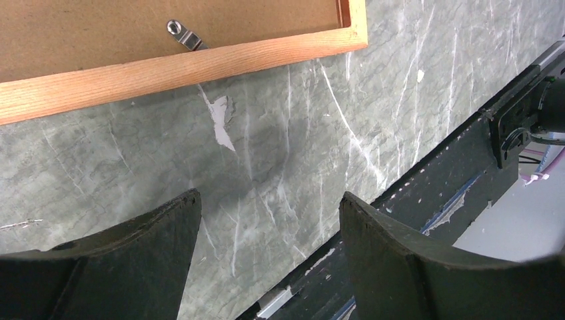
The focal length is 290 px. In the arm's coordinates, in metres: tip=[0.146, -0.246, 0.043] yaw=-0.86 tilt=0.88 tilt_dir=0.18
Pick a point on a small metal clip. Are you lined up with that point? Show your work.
Small metal clip: at (187, 38)
Where the gripper would land if lowered straight down: (243, 182)
Error right in the image ≈ -0.035 m
Error up in the image ≈ 0.076 m
Image right, in the arm's axes = (cos(yaw), sin(yaw)) = (cos(-0.86), sin(-0.86)) = (0.652, -0.758)
Image up, in the arm's axes = (-sin(yaw), cos(yaw)) = (0.758, 0.652)
Move = error right × image right + error up × image up = -0.035 × (0.652, -0.758) + 0.076 × (0.758, 0.652) = (0.035, 0.076) m
New position = tip + move = (0.146, -0.246) + (0.035, 0.076) = (0.181, -0.170) m
Length of the move = √(0.035² + 0.076²) = 0.084 m
Lined up (within 0.02 m)? 0.084 ≥ 0.02, so no
